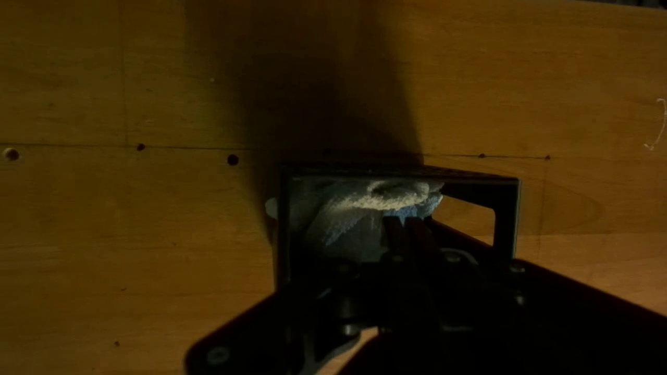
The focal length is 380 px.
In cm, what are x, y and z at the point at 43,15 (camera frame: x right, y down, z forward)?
(-21.1, -12.7, 27.7)

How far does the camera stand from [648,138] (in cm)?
38.5

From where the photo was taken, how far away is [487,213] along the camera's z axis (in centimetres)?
36.3

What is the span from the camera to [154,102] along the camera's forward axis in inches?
11.73

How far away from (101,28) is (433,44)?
0.865 feet

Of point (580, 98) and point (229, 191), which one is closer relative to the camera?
point (229, 191)

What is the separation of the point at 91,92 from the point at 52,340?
20.1cm

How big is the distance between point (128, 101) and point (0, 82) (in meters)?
0.086

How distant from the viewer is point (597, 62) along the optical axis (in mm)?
363

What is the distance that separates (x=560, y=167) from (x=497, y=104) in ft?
0.304

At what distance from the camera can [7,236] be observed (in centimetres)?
29.2

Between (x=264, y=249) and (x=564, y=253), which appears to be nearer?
(x=264, y=249)

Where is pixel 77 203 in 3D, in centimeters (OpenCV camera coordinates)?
(-20.1, 1.1, 29.8)

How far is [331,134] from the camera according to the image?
32.6cm

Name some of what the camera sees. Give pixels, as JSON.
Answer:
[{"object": "crumpled grey-white cloth", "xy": [359, 205]}]

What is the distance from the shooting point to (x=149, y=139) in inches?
11.85

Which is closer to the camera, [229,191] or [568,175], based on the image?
[229,191]

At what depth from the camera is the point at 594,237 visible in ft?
1.278
